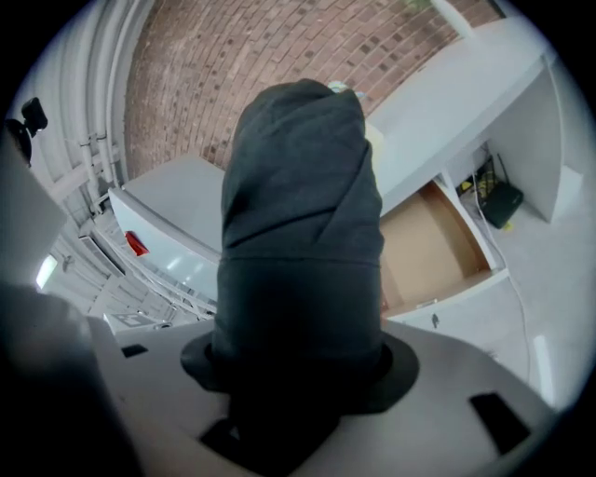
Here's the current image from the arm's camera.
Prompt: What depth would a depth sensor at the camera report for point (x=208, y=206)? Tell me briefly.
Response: About 0.576 m from the camera.

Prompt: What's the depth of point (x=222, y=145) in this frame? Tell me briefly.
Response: Somewhere near 0.719 m.

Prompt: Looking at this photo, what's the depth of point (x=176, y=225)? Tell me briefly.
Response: Roughly 0.439 m.

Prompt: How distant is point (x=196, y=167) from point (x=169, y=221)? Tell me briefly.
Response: Approximately 0.437 m.

